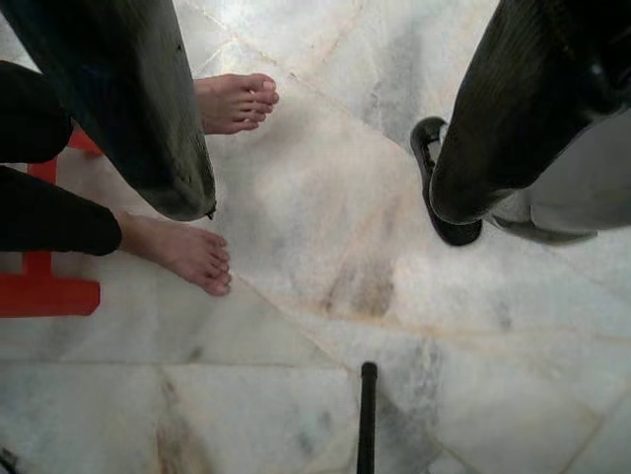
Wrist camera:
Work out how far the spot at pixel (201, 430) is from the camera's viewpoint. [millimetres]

Approximately 639 mm

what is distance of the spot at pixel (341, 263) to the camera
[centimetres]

Approximately 61.3 cm

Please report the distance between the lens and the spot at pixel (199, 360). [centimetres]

Approximately 64.2 cm

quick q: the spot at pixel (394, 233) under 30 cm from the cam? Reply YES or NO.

NO

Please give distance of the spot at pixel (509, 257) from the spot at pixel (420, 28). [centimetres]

Approximately 37.1 cm

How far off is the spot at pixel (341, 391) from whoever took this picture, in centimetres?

Approximately 60.6 cm

